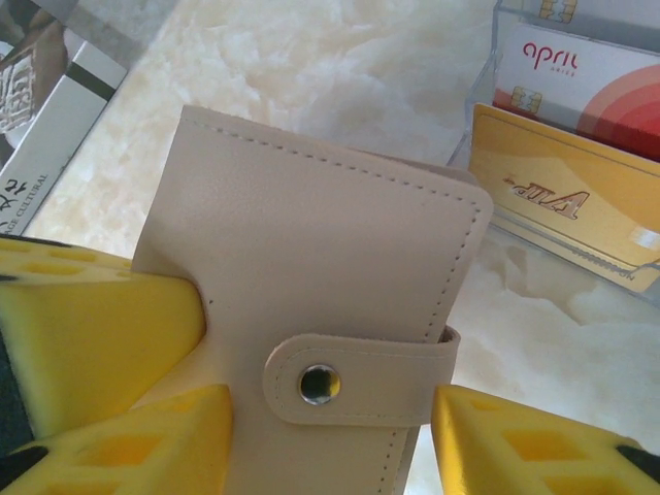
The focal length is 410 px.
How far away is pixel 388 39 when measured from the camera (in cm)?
25.1

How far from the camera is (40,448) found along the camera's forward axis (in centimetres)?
6.3

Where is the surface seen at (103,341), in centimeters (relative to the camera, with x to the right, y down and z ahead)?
(-4.2, 1.7, 7.4)

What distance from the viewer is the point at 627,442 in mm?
65

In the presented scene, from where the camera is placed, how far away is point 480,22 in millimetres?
228

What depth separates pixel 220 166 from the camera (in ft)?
0.281

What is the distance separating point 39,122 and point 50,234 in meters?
0.094

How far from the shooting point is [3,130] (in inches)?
13.49

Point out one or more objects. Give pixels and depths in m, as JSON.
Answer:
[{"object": "snap", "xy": [319, 384], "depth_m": 0.090}]

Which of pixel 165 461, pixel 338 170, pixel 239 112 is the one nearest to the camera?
pixel 165 461

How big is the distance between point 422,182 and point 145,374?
69mm

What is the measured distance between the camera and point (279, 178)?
0.085 metres

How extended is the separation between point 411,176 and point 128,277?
62 millimetres

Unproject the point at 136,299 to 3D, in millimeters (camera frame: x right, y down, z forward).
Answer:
(-38, 9, 80)

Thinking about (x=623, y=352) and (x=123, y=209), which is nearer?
(x=623, y=352)

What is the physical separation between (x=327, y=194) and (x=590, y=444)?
64 millimetres

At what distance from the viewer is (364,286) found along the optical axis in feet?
0.292

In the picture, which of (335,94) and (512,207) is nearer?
(512,207)
